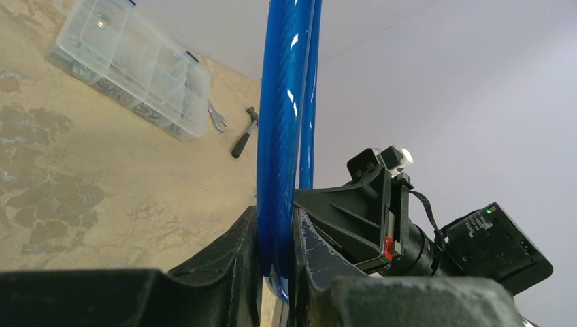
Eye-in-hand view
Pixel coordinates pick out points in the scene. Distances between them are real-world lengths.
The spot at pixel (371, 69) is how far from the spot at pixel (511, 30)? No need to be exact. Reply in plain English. They're about 30 centimeters apart.
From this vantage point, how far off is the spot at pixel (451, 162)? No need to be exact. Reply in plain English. Roughly 65 centimeters from the viewpoint.
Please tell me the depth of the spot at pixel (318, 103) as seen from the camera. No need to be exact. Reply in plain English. 79 centimeters, roughly.
